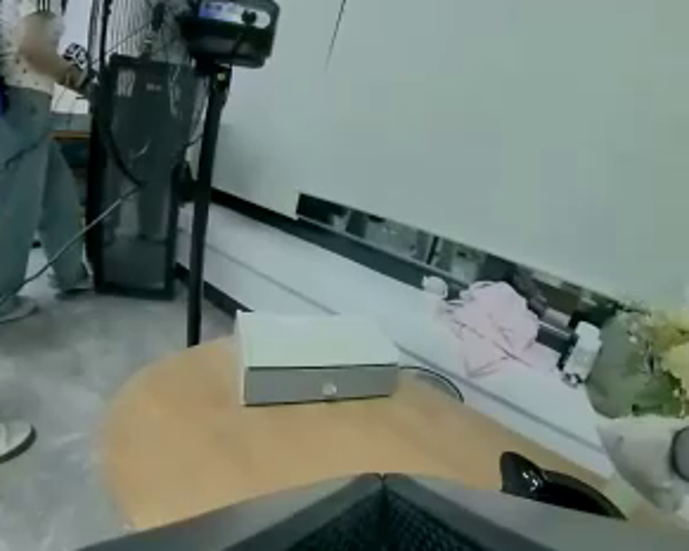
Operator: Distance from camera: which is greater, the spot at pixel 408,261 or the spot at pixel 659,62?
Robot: spot at pixel 408,261
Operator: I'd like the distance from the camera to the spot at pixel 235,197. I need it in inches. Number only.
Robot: 75.9
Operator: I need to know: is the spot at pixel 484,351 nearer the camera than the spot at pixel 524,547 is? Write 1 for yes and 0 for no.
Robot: 0
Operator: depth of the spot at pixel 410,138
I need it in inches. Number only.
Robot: 47.0
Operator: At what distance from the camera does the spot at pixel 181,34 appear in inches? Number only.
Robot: 26.3
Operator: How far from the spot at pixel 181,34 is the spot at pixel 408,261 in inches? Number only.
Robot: 42.5
